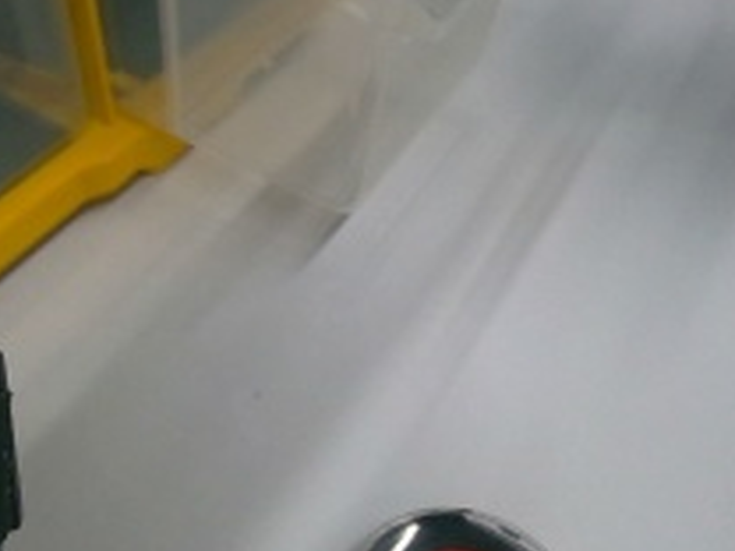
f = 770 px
Seen from the camera, the point at (x=326, y=326) lies at a depth of 25.0 centimeters.
Straight-line distance, the point at (x=326, y=326) to the point at (x=598, y=386): 8.9 centimeters.
For the point at (x=394, y=30) versus the point at (x=598, y=386), the deeper object is the point at (x=598, y=386).
The depth of the point at (x=485, y=178) is 30.7 centimeters.
